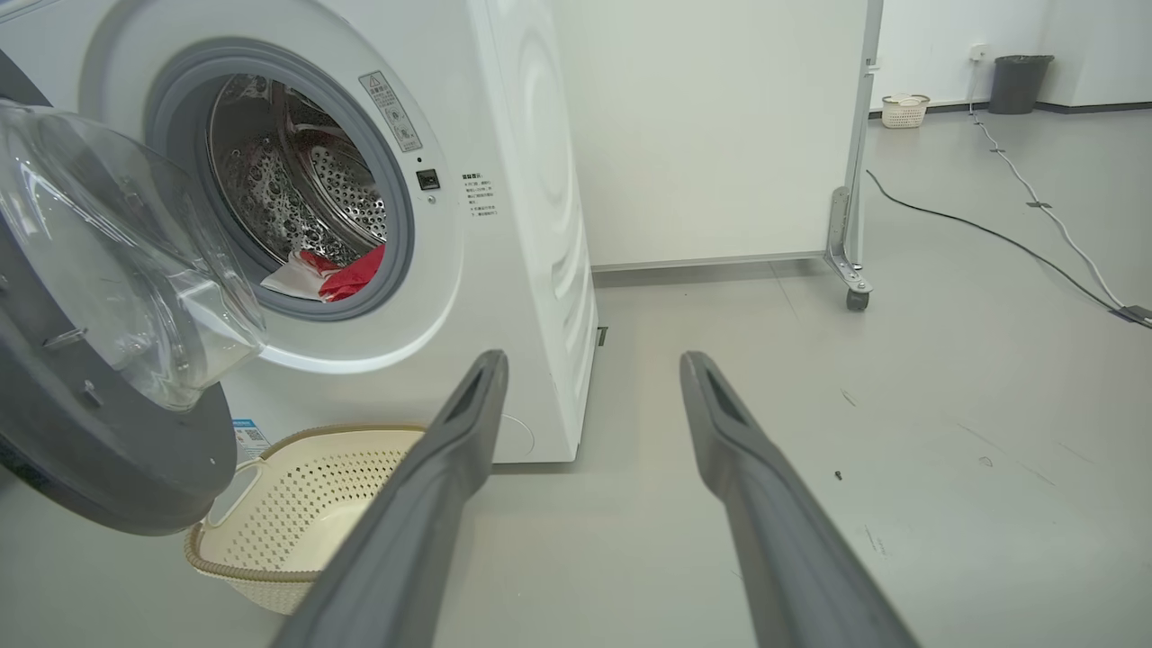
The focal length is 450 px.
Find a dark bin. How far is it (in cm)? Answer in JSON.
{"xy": [1021, 70], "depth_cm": 211.5}
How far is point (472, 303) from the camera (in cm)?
55.2
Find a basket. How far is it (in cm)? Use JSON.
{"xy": [265, 541], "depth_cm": 60.8}
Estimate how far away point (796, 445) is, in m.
0.712
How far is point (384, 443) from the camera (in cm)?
67.4
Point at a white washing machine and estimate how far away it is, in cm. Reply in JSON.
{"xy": [357, 118], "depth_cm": 45.8}
